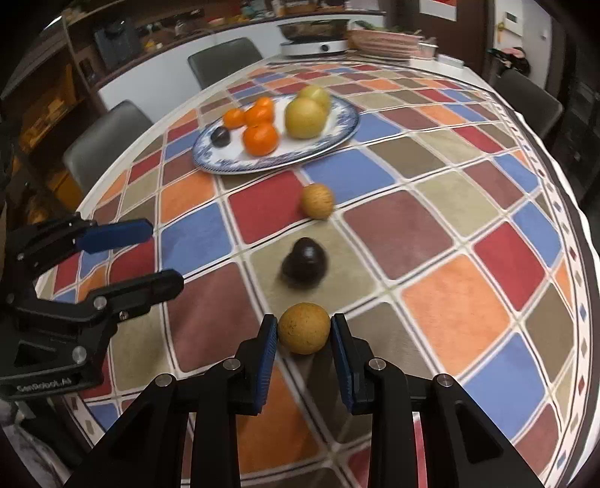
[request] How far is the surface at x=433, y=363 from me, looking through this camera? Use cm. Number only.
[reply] 11
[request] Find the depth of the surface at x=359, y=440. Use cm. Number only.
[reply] 9
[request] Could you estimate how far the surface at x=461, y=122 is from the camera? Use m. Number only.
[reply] 0.25
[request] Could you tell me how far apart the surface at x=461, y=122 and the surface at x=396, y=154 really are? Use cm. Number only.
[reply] 18
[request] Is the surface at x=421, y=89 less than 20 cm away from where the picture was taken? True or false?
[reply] false
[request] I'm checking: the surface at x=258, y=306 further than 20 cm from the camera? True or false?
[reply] false
